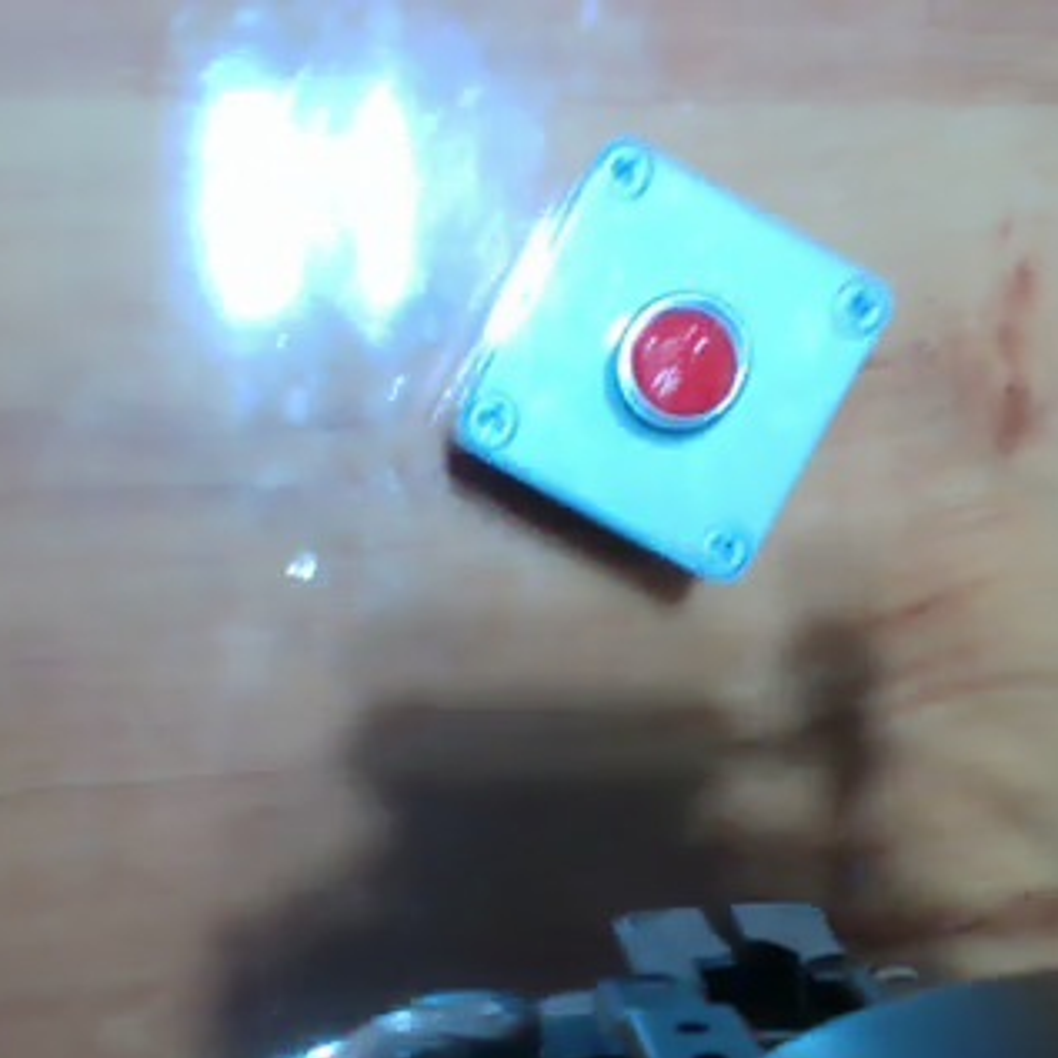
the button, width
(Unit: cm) 2.7 cm
